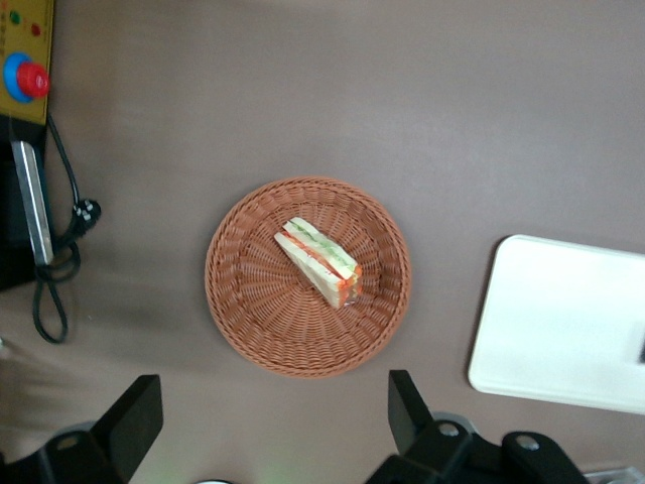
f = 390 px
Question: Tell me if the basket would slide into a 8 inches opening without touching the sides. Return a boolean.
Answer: False

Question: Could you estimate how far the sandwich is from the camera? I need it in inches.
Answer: 19.9

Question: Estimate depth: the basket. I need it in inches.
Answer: 23.5

